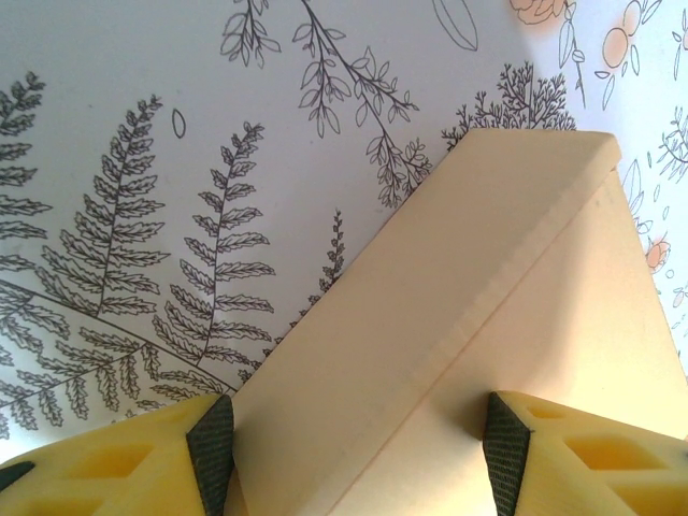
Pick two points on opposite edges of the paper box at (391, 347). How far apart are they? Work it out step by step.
Physical size ~ 10.7 cm
Edge pixels: (239, 392), (648, 274)
Apparent size = sqrt((648 - 239)**2 + (392 - 274)**2) = 426 px
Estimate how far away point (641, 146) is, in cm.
15.6
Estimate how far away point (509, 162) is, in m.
0.094
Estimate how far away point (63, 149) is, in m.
0.073
